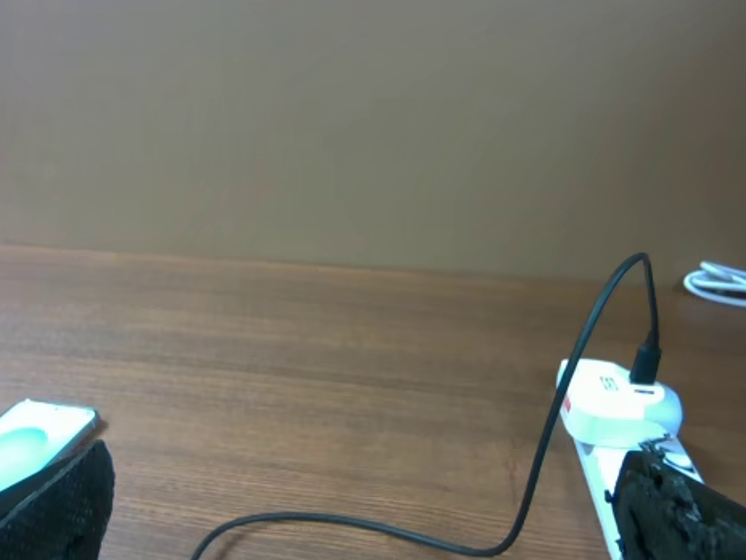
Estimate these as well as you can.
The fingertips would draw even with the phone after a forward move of 21.0 cm.
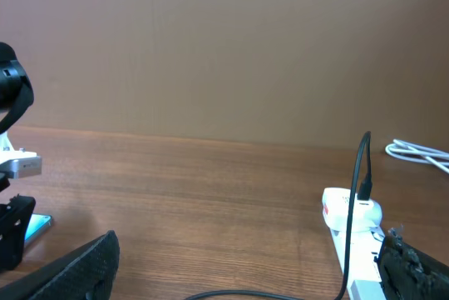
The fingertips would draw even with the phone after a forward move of 20.1 cm.
